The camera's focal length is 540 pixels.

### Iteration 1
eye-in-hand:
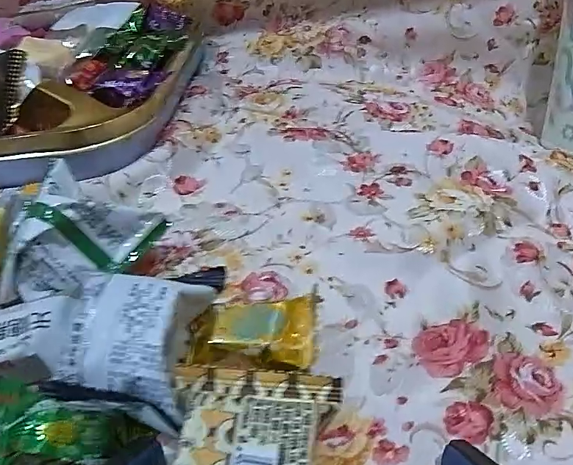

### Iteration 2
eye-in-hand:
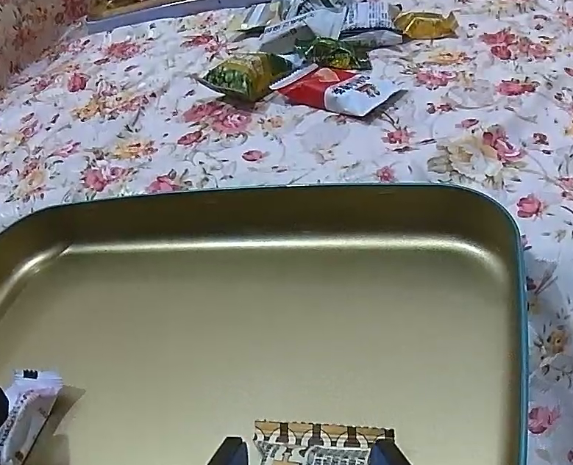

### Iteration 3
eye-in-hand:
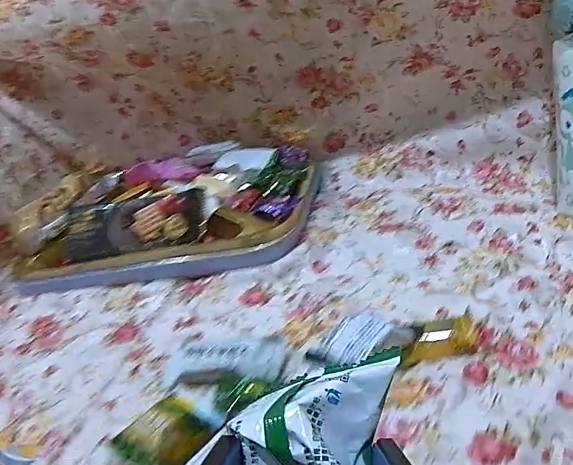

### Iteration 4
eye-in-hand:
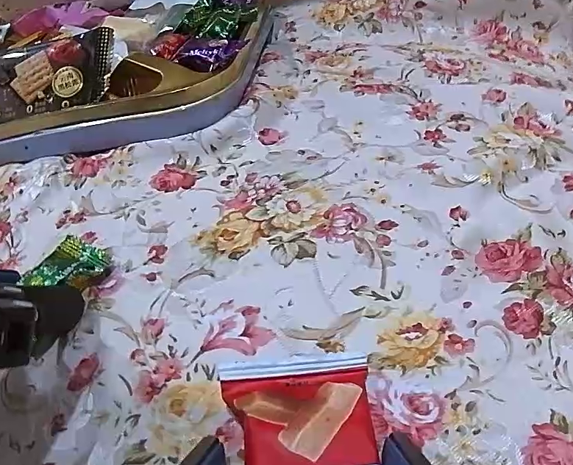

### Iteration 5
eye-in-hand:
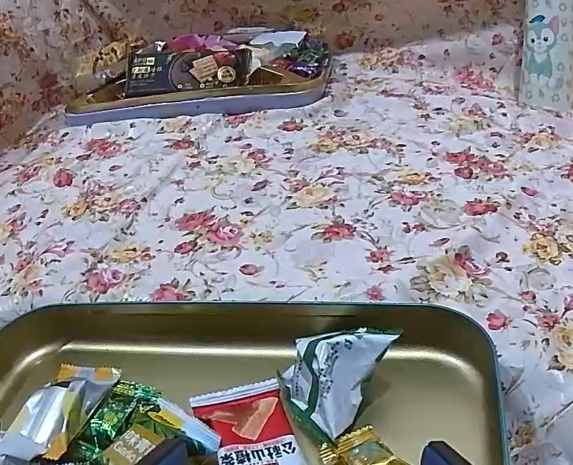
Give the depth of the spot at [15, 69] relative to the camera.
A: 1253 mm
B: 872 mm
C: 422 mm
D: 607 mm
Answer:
D
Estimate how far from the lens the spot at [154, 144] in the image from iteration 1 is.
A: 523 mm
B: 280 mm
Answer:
B
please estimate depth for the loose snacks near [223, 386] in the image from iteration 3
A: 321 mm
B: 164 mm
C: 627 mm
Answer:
A
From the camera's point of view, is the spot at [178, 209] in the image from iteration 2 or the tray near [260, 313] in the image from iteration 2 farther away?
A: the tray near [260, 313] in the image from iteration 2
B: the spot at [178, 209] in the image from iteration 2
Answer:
B
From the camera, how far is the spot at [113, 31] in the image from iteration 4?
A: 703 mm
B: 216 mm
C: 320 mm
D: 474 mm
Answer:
C
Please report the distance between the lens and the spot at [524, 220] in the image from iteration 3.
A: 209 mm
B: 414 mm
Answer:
B
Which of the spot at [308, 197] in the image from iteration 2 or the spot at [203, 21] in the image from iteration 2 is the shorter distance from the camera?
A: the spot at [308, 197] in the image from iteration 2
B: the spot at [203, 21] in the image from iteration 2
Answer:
A
